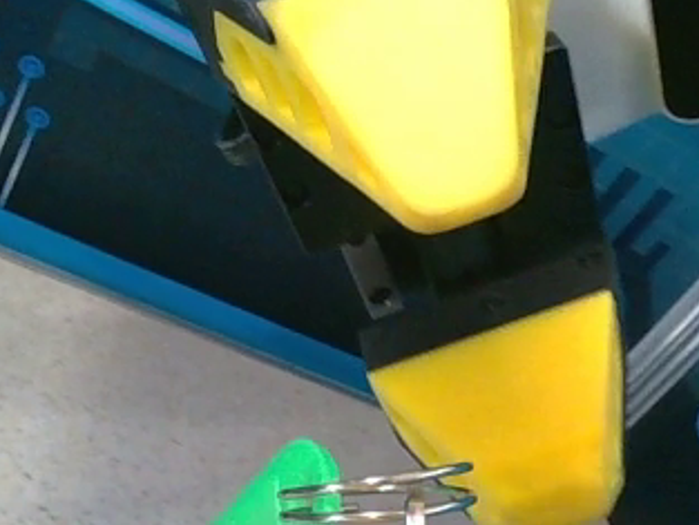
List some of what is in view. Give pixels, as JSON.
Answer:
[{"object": "thin wire keyring", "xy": [380, 490]}]

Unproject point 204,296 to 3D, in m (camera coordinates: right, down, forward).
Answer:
(-0.137, 0.032, 0.840)

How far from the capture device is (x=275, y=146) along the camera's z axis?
183 mm

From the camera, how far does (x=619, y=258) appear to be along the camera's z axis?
850 millimetres

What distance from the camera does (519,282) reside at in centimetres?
20.6

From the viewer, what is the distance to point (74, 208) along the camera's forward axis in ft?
2.580

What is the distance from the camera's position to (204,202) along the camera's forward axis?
0.788 meters

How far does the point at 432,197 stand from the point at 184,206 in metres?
0.701

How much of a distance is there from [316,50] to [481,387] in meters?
0.094

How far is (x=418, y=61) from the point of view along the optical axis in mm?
110

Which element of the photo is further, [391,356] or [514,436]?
[391,356]

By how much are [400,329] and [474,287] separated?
2.1 centimetres

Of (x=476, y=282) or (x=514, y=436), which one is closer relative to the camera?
(x=514, y=436)

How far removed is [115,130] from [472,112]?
2.226 feet

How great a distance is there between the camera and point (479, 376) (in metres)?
0.186

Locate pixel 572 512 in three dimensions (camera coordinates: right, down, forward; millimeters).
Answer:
(40, 45, 152)

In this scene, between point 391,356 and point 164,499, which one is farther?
point 164,499

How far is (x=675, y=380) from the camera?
35.19 inches
